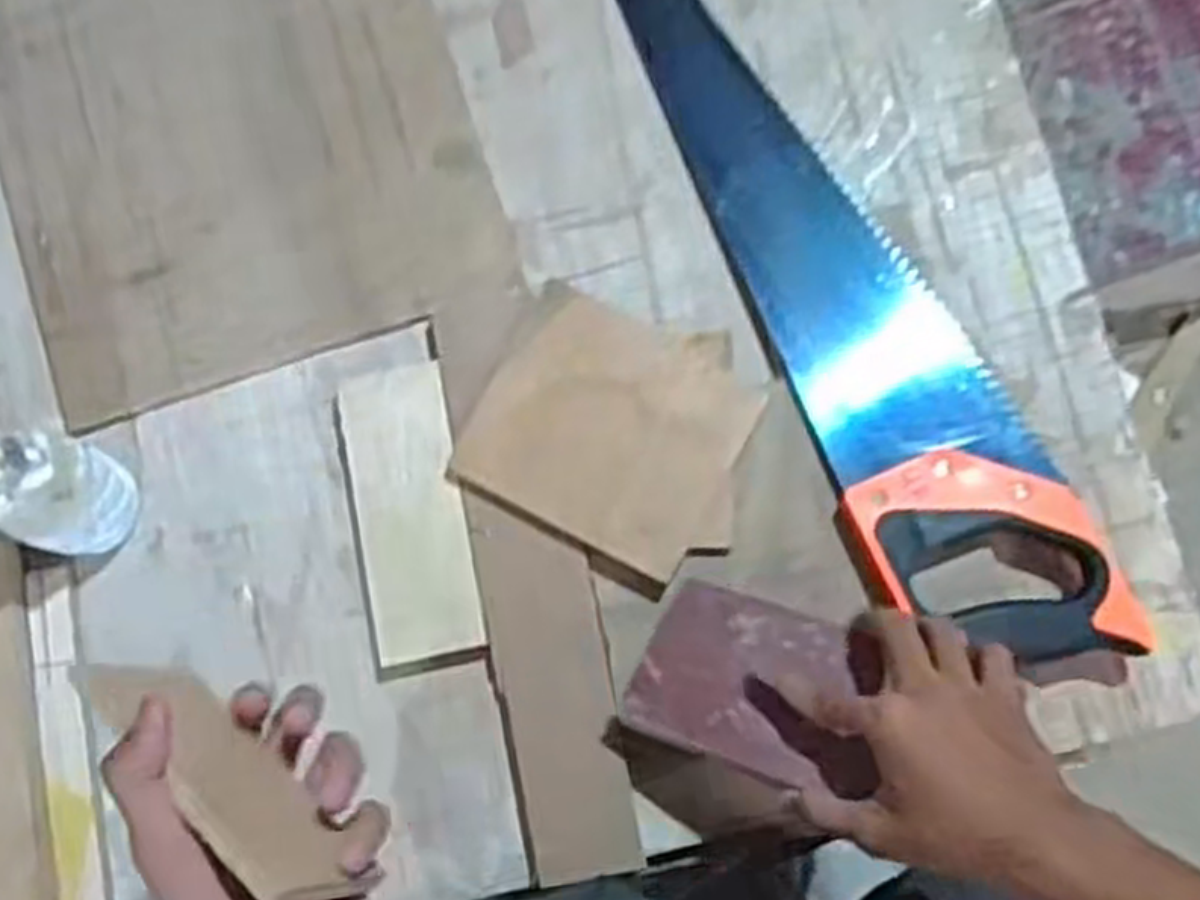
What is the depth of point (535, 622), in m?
0.70
